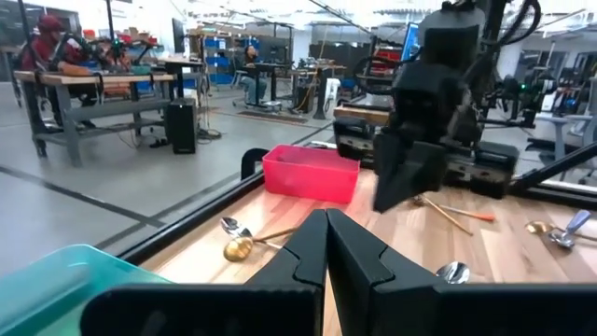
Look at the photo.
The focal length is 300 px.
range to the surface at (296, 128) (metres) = 5.0
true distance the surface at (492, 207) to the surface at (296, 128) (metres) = 4.5
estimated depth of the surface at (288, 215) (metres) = 0.5
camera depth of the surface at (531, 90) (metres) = 1.5
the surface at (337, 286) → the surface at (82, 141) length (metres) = 4.5
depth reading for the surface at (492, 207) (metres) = 0.6
